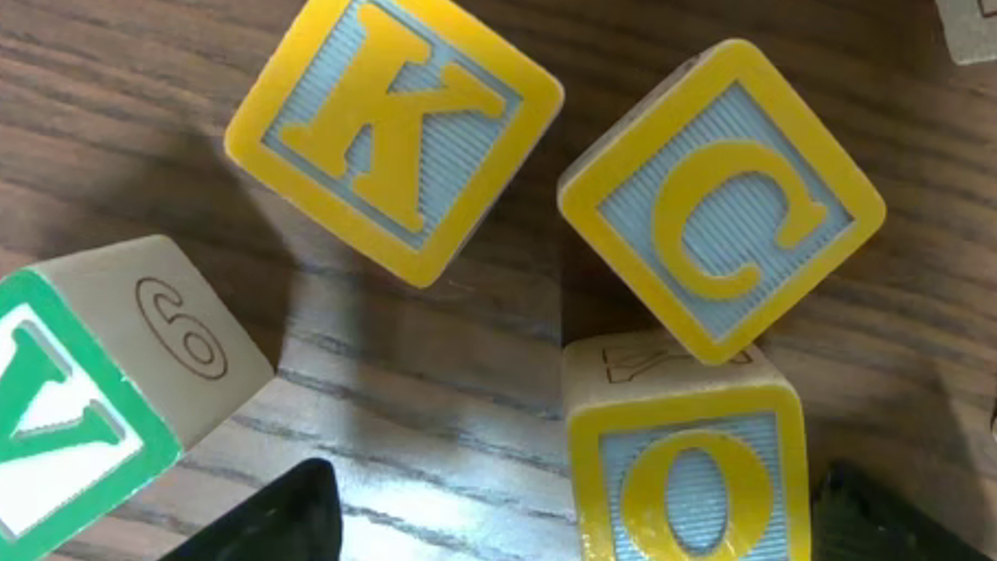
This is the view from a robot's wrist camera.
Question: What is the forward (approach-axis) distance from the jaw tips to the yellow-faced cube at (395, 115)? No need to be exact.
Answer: 1 cm.

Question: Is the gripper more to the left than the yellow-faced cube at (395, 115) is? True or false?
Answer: False

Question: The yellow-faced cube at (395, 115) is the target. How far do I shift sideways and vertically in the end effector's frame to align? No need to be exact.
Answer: Left: 2 cm and up: 5 cm.

